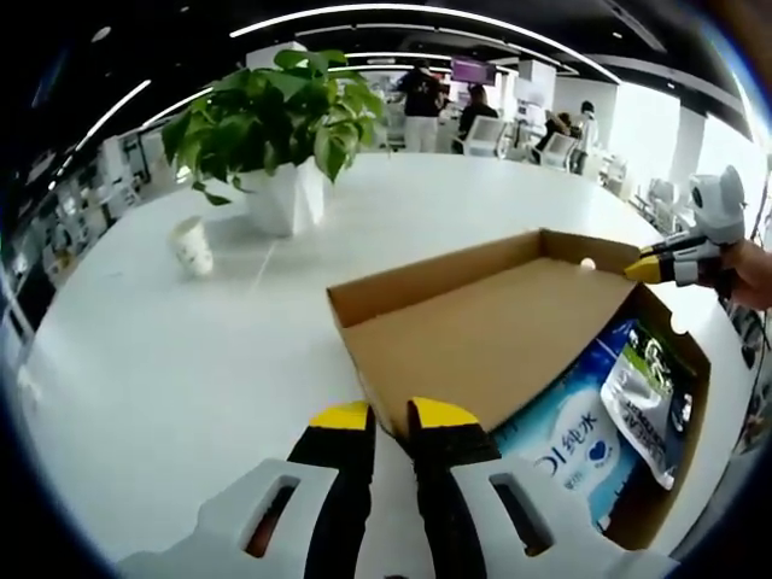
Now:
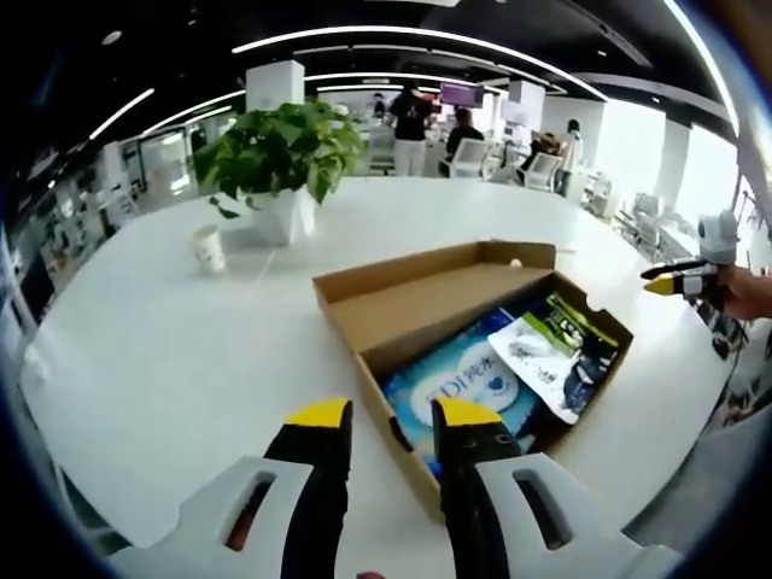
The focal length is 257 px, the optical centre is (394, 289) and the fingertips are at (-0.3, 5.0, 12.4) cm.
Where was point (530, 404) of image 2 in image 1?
[628, 469]
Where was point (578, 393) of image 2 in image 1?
[673, 448]
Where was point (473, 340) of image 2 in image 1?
[571, 389]
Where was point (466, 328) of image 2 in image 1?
[565, 373]
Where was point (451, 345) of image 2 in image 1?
[547, 399]
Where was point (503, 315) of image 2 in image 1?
[604, 351]
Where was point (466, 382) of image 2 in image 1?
[564, 455]
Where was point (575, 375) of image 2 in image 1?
[671, 425]
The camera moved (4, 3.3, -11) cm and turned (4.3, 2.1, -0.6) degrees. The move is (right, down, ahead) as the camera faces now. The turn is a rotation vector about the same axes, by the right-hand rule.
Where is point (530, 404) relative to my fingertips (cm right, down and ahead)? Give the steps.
In image 1: (628, 469)
Lens distortion: too large to triangulate
Estimated depth ≈ 19.0 cm
Right of the camera ≈ 12.1 cm
Down from the camera ≈ 10.4 cm
From the fingertips = (right, down, depth) - fingertips = (12.1, 10.4, 19.0) - (-0.3, 5.0, 12.4) = (12.4, 5.4, 6.6) cm
Between the fingers? no
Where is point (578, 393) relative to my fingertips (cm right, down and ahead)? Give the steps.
In image 1: (673, 448)
Lens distortion: too large to triangulate
Estimated depth ≈ 17.6 cm
Right of the camera ≈ 16.8 cm
Down from the camera ≈ 9.6 cm
From the fingertips = (right, down, depth) - fingertips = (16.8, 9.6, 17.6) - (-0.3, 5.0, 12.4) = (17.1, 4.6, 5.2) cm
Between the fingers? no
